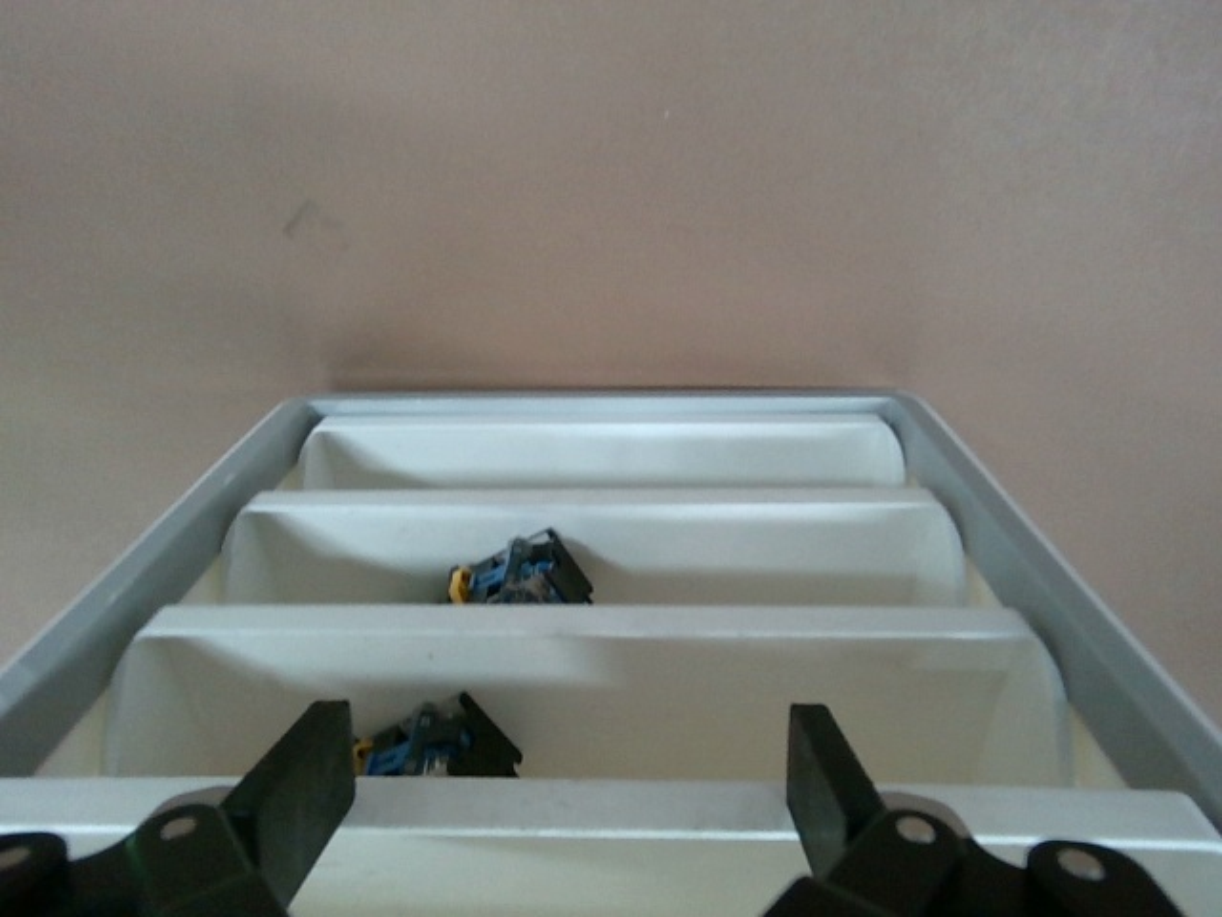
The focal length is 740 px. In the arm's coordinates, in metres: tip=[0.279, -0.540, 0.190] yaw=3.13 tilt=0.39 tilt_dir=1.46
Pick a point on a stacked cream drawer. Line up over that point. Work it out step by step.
Stacked cream drawer: at (590, 805)
Where the gripper would land: (570, 746)
Gap right in the picture ≈ 0.005 m
Gap up in the picture ≈ -0.003 m
Picture right, in the arm's axes = (cos(yaw), sin(yaw)) = (cos(3.13), sin(3.13)) = (-1.000, 0.012)
Picture up, in the arm's axes = (-sin(yaw), cos(yaw)) = (-0.012, -1.000)
Move = gap right · picture right + gap up · picture up = 0.005 · (-1.000, 0.012) + (-0.003) · (-0.012, -1.000) = (-0.005, 0.003) m
Target = tip + move = (0.279, -0.540) + (-0.005, 0.003) = (0.274, -0.537) m
Distance to move = √((-0.005)² + 0.003²) = 0.006 m
Lined up already (within 0.02 m)? 0.006 < 0.02, so yes
